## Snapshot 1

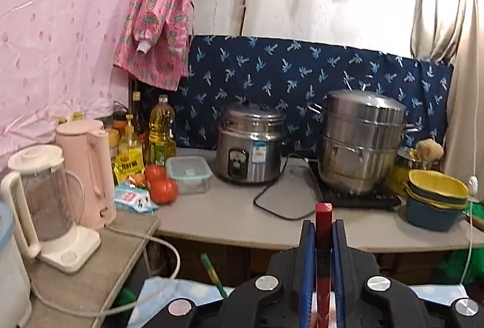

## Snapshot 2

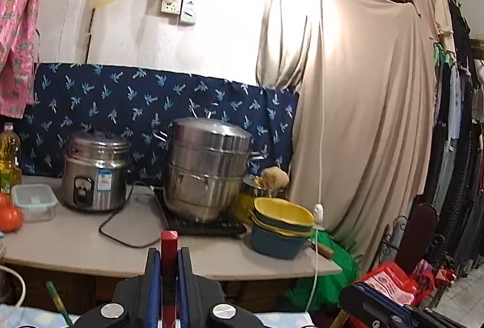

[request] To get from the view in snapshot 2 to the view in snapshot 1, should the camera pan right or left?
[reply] Left
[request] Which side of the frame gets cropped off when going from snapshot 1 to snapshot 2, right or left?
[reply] Left
